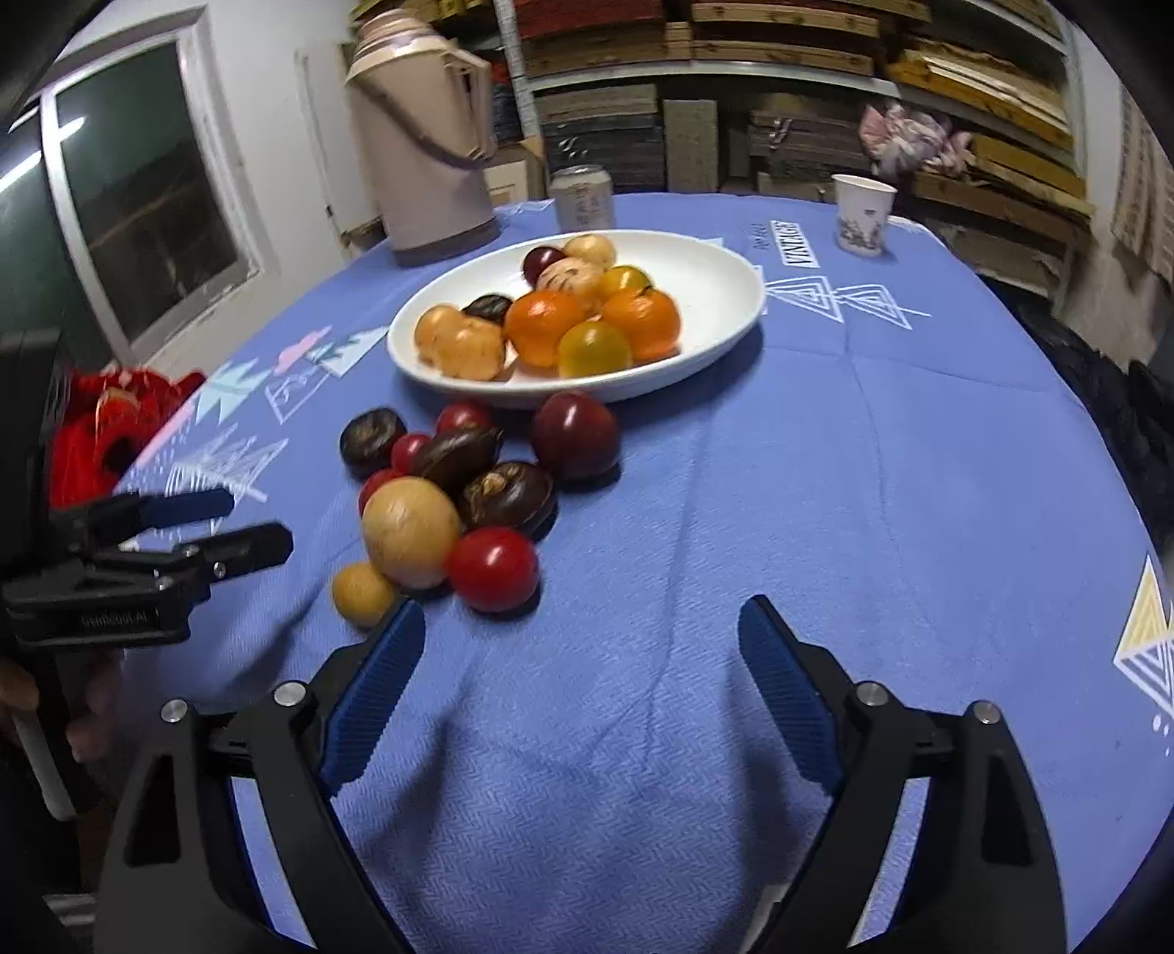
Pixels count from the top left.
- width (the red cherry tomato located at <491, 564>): 32mm
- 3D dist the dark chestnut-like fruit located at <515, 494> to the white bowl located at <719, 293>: 222mm
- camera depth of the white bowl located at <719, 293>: 293mm
